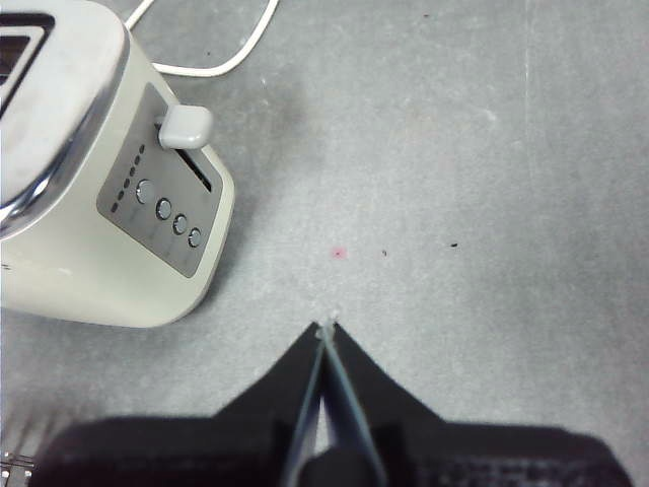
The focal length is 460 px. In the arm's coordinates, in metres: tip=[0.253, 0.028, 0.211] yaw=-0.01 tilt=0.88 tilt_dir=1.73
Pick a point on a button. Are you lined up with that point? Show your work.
Button: at (145, 192)
Going straight down, the gripper lands at: (387, 418)
Error right in the picture: about -0.121 m
Error up in the picture: about 0.106 m
Picture right, in the arm's axes = (cos(yaw), sin(yaw)) = (cos(-0.01), sin(-0.01)) = (1.000, -0.010)
Picture up, in the arm's axes = (-sin(yaw), cos(yaw)) = (0.010, 1.000)
Move = error right * picture right + error up * picture up = -0.121 * (1.000, -0.010) + 0.106 * (0.010, 1.000) = (-0.120, 0.107) m
New position = tip + move = (0.253, 0.028) + (-0.120, 0.107) = (0.133, 0.135) m
Distance to move = sqrt((-0.120)^2 + 0.107^2) = 0.161 m
Lined up (within 0.02 m)? 0.161 >= 0.02, so no
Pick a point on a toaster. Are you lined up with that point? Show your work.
Toaster: at (118, 193)
Going straight down, the gripper lands at: (387, 418)
Error right in the picture: about -0.124 m
Error up in the picture: about 0.095 m
Picture right, in the arm's axes = (cos(yaw), sin(yaw)) = (cos(-0.01), sin(-0.01)) = (1.000, -0.010)
Picture up, in the arm's axes = (-sin(yaw), cos(yaw)) = (0.010, 1.000)
Move = error right * picture right + error up * picture up = -0.124 * (1.000, -0.010) + 0.095 * (0.010, 1.000) = (-0.123, 0.096) m
New position = tip + move = (0.253, 0.028) + (-0.123, 0.096) = (0.130, 0.124) m
Distance to move = sqrt((-0.123)^2 + 0.096^2) = 0.156 m
Lined up (within 0.02 m)? 0.156 >= 0.02, so no
